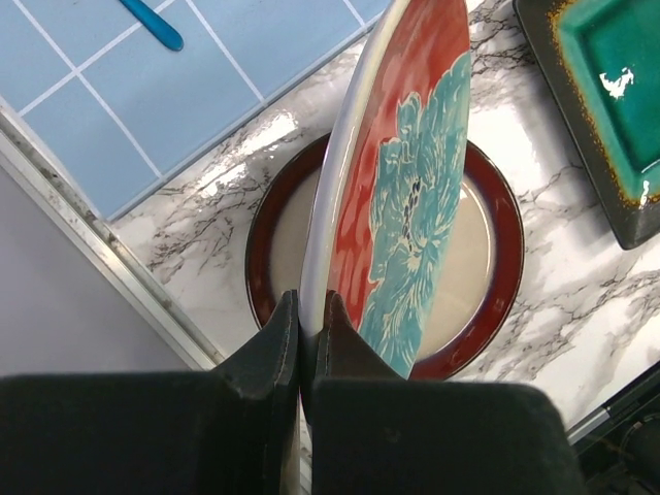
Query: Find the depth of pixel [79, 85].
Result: 24.7 centimetres.
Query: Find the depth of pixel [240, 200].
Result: 28.0 centimetres.
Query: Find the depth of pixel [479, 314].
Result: 31.5 centimetres.
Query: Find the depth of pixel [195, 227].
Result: 27.9 centimetres.
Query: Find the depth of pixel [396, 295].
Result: 22.0 centimetres.
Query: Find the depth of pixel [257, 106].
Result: 26.2 centimetres.
